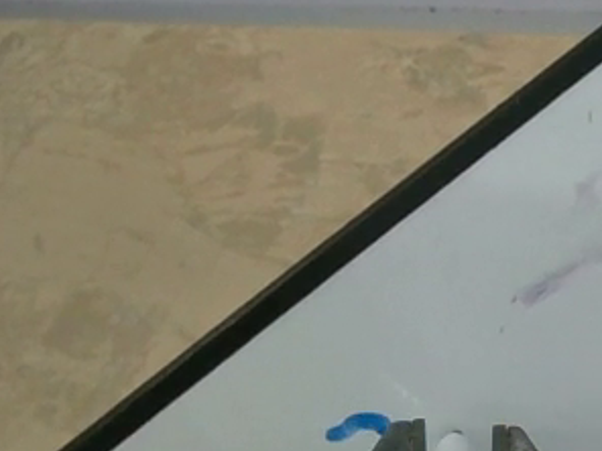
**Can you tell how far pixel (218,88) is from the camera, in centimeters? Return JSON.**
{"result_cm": 60.1}

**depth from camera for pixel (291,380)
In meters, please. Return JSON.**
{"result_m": 0.180}

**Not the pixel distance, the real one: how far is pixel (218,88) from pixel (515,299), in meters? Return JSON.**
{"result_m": 0.444}

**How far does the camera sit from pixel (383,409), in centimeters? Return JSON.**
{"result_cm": 18.0}

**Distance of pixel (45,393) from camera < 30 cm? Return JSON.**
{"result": false}

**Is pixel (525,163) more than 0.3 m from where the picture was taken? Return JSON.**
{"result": false}

